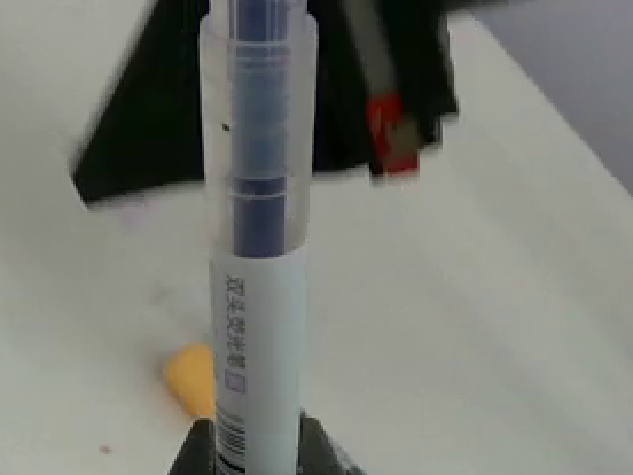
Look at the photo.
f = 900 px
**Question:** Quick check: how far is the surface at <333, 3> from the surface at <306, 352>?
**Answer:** 26.6 centimetres

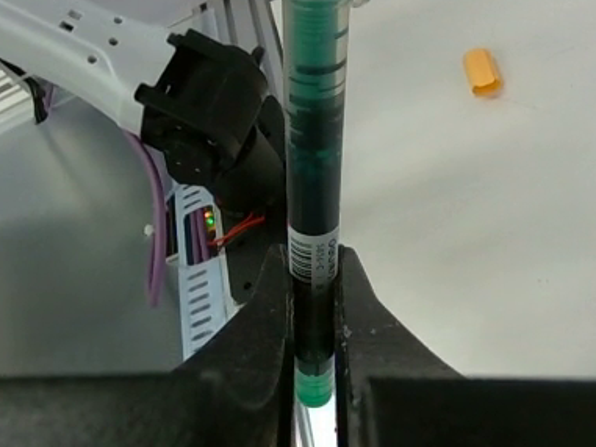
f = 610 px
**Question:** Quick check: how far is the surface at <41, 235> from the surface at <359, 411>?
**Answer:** 62.7 centimetres

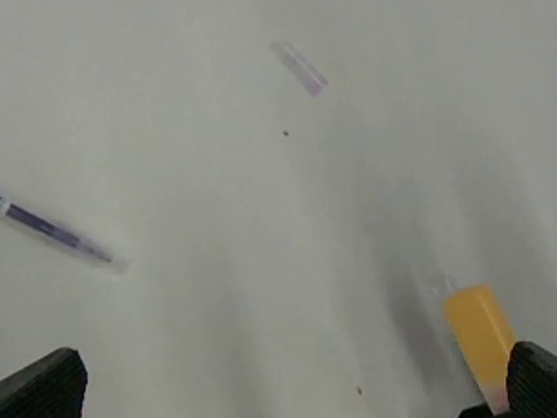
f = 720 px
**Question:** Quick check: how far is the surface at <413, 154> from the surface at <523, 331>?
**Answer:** 12.4 centimetres

